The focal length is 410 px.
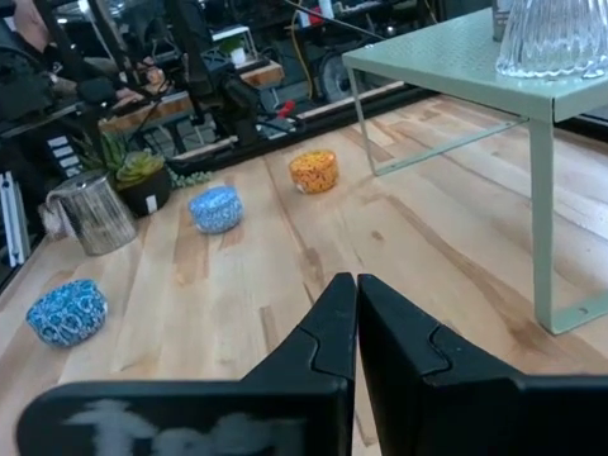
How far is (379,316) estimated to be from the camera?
81 millimetres

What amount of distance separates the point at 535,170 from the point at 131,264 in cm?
45.0

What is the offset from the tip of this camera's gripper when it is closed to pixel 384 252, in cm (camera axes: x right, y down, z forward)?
(5.8, 0.5, 26.7)

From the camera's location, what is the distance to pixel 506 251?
12.89 inches

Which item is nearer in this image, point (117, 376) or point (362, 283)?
point (362, 283)

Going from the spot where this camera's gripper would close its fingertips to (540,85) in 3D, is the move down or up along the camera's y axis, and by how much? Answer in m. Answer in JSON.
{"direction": "up", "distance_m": 0.089}

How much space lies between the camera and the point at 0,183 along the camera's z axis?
2.121 ft

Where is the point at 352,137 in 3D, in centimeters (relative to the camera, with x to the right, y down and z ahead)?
(8.1, -14.9, 67.3)

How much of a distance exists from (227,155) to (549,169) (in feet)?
1.911

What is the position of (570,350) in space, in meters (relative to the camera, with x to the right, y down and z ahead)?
(0.159, 0.073, 0.236)

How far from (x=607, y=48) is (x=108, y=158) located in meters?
0.619

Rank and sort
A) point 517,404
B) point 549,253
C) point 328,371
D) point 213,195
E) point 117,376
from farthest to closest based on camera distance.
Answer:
point 213,195 → point 117,376 → point 549,253 → point 328,371 → point 517,404

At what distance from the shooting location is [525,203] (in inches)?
14.86

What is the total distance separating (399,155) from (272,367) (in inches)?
20.74

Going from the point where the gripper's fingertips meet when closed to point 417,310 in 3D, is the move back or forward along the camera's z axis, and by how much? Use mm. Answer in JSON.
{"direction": "back", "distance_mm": 26}

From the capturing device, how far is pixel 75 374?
13.93 inches

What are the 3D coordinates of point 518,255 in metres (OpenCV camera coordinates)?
(0.172, 0.022, 0.320)

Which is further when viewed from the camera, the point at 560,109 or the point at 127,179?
the point at 127,179

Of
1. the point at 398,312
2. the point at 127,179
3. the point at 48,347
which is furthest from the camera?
the point at 127,179

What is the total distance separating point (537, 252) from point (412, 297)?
0.344ft

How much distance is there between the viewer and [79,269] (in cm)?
53.5

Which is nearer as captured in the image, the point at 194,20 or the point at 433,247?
the point at 433,247

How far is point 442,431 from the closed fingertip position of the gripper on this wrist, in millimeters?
56

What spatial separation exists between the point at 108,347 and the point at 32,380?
0.066 m

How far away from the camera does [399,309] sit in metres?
0.082

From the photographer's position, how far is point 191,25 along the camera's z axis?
637mm

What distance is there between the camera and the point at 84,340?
39.3cm
